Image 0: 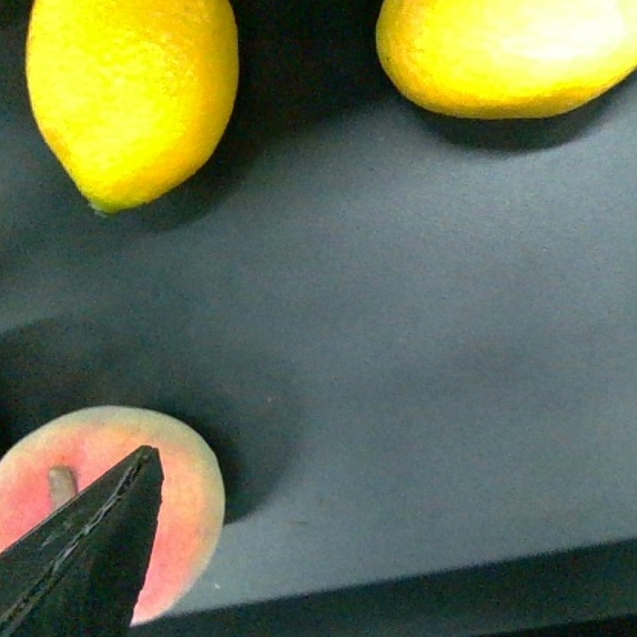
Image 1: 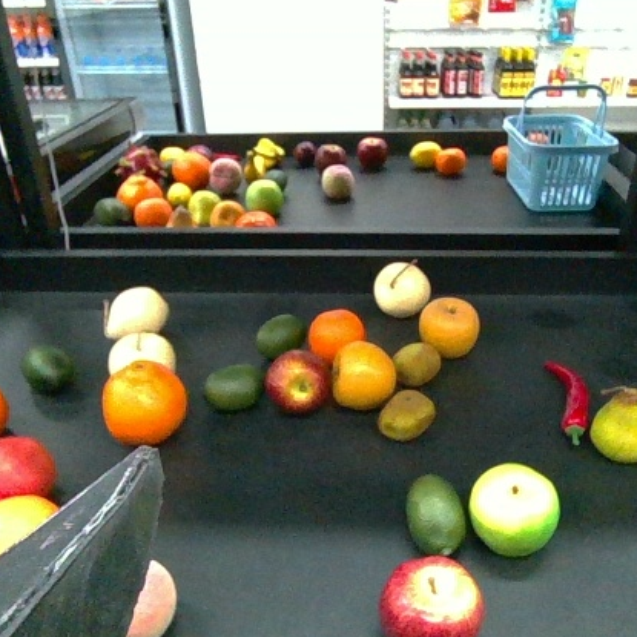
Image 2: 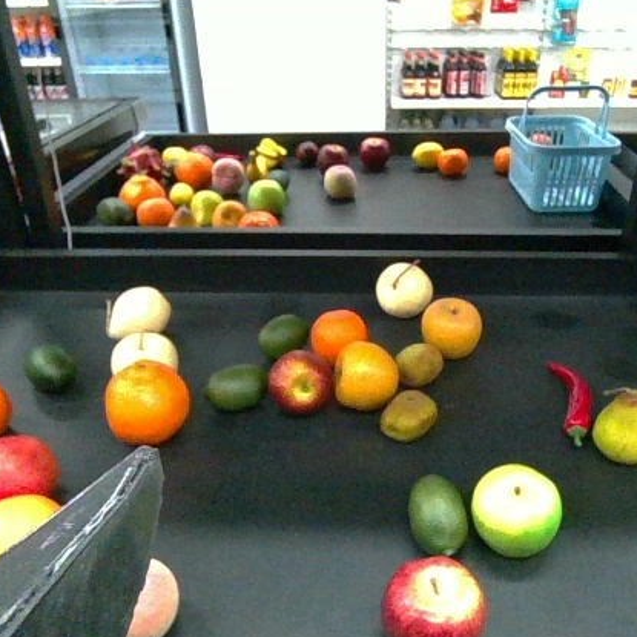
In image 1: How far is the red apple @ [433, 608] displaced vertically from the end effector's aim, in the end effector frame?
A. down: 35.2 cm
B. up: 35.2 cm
A. down: 35.2 cm
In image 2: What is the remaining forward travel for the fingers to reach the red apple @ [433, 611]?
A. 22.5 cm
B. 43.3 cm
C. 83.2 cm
A. 22.5 cm
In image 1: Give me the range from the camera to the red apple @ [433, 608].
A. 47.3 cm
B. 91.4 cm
A. 47.3 cm
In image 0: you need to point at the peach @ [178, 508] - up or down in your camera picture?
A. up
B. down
B. down
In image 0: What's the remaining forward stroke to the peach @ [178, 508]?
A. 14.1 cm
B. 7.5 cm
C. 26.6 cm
B. 7.5 cm
